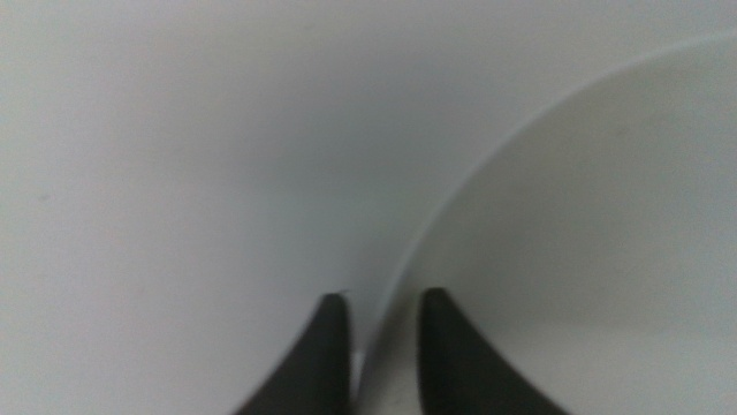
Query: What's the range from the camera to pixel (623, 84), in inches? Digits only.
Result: 4.9
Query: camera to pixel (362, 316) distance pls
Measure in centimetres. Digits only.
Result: 12.5
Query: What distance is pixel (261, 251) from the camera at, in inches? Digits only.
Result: 5.1
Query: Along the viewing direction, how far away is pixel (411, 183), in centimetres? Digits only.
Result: 12.9
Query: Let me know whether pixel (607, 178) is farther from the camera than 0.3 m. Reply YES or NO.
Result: NO
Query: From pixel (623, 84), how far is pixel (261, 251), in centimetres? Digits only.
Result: 9.6
